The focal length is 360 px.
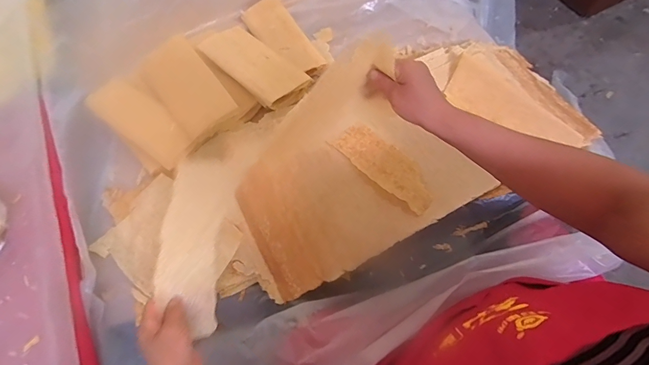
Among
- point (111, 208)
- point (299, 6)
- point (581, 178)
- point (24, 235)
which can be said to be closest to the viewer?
point (581, 178)

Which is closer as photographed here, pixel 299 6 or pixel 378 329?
pixel 378 329

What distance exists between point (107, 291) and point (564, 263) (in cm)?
76.0

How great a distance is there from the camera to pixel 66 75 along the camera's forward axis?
822mm

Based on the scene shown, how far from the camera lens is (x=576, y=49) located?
1.403 metres

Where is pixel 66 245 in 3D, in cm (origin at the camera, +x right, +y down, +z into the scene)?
(-42.5, 10.4, 59.1)

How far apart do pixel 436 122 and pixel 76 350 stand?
1.927 ft

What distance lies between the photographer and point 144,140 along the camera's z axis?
74.9 centimetres

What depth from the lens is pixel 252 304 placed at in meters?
0.638

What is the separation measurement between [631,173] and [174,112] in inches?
29.33

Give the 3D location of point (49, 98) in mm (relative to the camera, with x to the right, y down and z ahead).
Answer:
(-568, -173, 740)

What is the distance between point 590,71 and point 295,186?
132.8 centimetres

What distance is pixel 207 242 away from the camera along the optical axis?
0.521 meters

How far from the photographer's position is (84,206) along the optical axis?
0.715 metres

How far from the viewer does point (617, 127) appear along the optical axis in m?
1.255

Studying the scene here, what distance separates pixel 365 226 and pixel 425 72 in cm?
26.6

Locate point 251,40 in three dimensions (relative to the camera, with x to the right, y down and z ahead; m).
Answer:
(-0.171, -0.335, 0.844)

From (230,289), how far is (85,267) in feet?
0.793

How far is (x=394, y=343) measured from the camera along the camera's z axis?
50.0 centimetres

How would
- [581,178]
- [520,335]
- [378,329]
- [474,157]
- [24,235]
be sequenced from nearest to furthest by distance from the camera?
[520,335], [581,178], [474,157], [378,329], [24,235]

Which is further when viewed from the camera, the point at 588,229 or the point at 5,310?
the point at 5,310

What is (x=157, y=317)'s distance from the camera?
46.7cm

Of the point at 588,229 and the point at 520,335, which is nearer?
the point at 520,335
